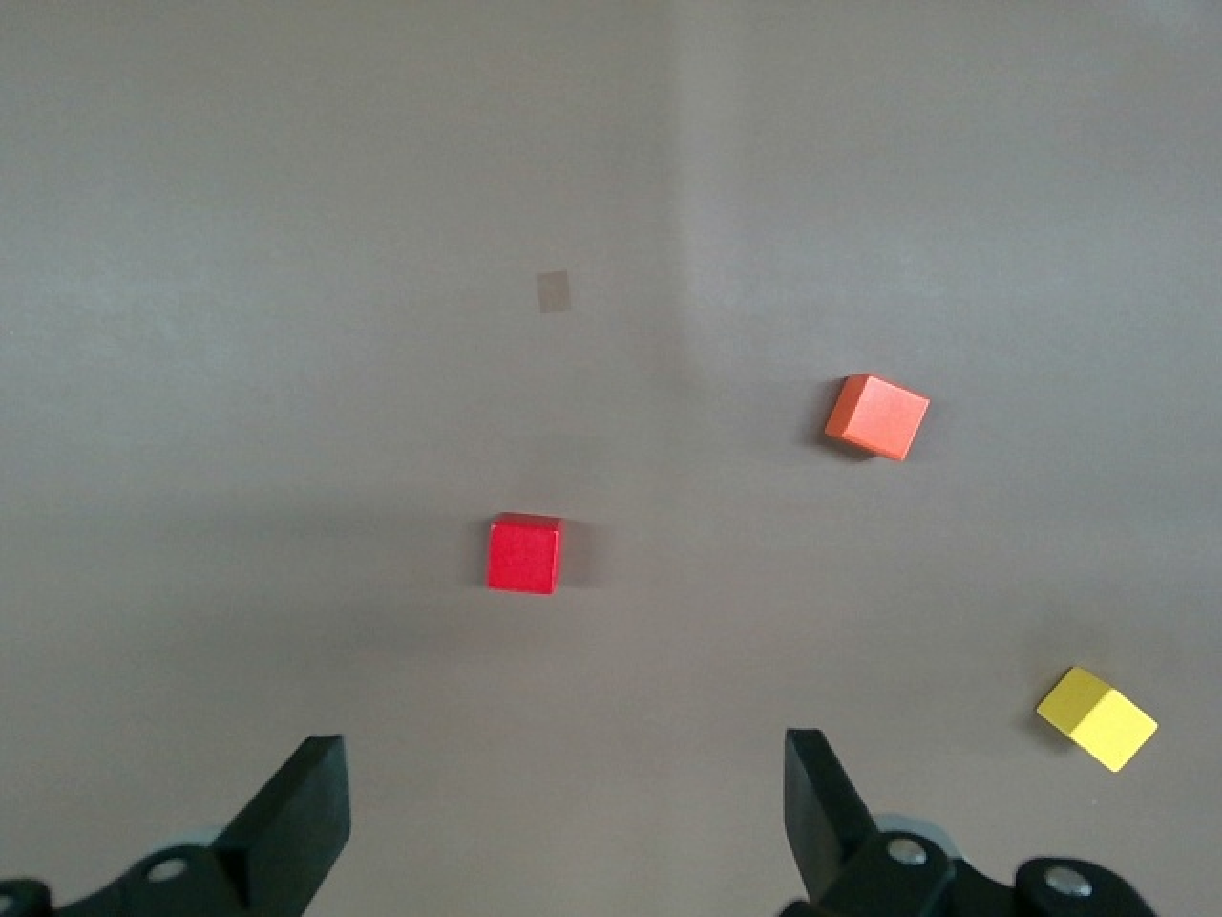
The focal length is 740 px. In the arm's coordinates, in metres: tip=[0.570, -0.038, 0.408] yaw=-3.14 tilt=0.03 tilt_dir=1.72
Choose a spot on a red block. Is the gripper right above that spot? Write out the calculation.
Red block: pixel (524, 545)
Where the gripper would land: (602, 485)
Gap right in the image: about -0.056 m
Gap up in the image: about -0.036 m
Image right, in the arm's axes = (cos(yaw), sin(yaw)) = (cos(-3.14), sin(-3.14)) = (-1.000, -0.002)
Image up, in the arm's axes = (-sin(yaw), cos(yaw)) = (0.002, -1.000)
Move = gap right * image right + gap up * image up = -0.056 * (-1.000, -0.002) + (-0.036) * (0.002, -1.000) = (0.056, 0.036) m
New position = tip + move = (0.570, -0.038) + (0.056, 0.036) = (0.626, -0.002) m
Distance to move = sqrt(0.056^2 + 0.036^2) = 0.067 m
Lined up (within 0.02 m)? 0.067 >= 0.02, so no
